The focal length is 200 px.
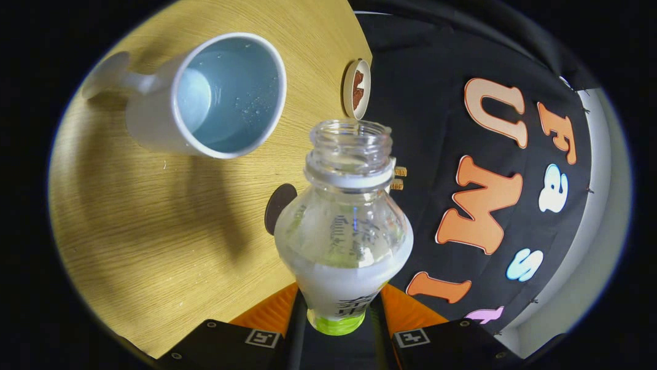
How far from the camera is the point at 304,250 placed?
7.5cm

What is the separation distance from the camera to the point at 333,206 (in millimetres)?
76

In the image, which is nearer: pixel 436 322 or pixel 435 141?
pixel 436 322

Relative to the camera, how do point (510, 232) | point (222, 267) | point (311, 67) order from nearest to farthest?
point (222, 267)
point (311, 67)
point (510, 232)

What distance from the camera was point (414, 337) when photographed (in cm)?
5.4

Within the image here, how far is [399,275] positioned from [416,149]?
1.865 ft

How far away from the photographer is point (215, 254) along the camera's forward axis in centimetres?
25.0

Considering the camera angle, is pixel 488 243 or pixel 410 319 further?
pixel 488 243

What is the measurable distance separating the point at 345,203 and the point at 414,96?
788 millimetres

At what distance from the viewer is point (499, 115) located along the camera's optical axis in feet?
1.751

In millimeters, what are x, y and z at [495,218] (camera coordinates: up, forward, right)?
(-133, 560, 634)

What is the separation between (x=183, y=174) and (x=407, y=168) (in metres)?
0.669

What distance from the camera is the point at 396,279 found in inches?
27.79

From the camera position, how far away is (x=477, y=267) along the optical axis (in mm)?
589

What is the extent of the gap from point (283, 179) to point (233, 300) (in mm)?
290

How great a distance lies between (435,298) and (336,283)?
0.906 m

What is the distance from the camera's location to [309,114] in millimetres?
420

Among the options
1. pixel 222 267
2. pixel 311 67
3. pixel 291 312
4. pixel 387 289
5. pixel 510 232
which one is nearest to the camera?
pixel 291 312

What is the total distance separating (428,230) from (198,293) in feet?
2.374

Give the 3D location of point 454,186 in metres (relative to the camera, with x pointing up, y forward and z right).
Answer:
(0.001, 0.620, 0.449)

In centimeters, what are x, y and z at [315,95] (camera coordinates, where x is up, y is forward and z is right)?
(23.8, 42.4, -3.2)

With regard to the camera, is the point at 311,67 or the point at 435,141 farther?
the point at 435,141

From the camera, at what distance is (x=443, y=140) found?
0.633m
